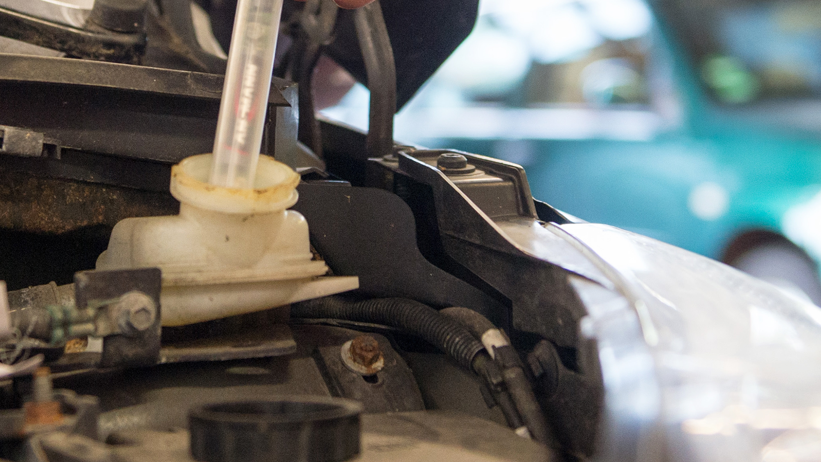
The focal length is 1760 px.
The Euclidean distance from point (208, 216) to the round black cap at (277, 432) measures 4 inches.
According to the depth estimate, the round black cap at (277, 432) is 23 inches from the camera.
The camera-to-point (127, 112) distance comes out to 28 inches.
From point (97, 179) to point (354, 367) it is 5 inches.
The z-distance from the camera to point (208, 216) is 26 inches.
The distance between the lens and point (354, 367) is 28 inches.
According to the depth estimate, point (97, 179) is 28 inches from the camera.
